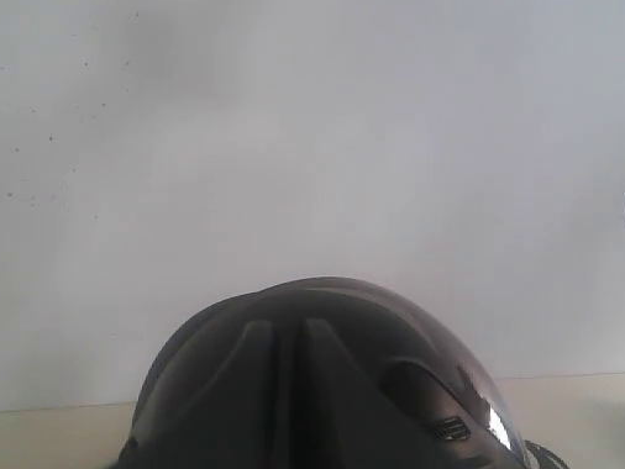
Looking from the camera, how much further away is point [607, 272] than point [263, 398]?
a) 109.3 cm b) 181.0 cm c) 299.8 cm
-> a)
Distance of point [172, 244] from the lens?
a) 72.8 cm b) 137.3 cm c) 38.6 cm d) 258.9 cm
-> a)
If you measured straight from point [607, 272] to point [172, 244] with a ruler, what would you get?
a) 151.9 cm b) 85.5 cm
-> b)
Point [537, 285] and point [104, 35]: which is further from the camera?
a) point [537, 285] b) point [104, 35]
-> a)
